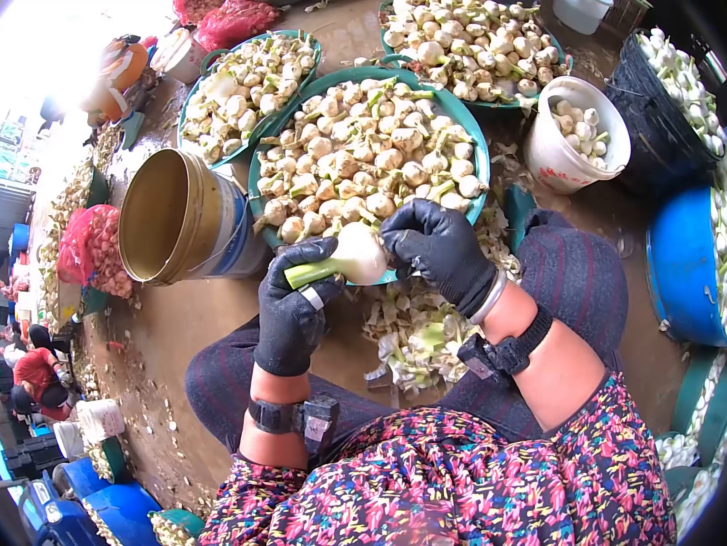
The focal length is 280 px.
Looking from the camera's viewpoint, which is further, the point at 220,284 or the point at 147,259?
the point at 220,284

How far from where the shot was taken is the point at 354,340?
28.65 inches

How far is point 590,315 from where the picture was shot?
0.221m

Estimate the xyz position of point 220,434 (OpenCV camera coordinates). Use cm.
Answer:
(-20.8, 23.9, 32.3)

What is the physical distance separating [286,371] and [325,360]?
507 mm

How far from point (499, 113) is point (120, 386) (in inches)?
77.75

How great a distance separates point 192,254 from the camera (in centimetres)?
46.9

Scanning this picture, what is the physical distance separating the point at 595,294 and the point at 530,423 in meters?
0.166

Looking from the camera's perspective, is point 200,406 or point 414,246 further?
point 200,406

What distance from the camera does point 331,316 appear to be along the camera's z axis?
75.1 cm

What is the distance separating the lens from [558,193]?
24.27 inches

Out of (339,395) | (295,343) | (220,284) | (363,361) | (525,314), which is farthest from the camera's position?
(220,284)

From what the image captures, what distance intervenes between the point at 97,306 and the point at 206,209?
1.181m

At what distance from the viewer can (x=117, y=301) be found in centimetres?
94.0

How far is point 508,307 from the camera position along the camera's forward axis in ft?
0.722

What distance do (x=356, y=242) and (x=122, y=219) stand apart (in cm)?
63.8

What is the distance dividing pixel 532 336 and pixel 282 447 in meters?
0.277

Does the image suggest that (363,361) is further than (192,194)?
Yes

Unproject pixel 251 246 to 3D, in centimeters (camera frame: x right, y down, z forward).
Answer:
(-28.8, -6.9, 67.7)

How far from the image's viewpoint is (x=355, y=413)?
0.385 meters

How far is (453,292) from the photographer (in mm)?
239

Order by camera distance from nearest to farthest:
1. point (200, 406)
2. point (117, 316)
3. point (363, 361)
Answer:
point (200, 406) < point (363, 361) < point (117, 316)

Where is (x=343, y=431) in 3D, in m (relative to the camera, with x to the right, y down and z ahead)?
(-0.028, 0.231, 0.362)
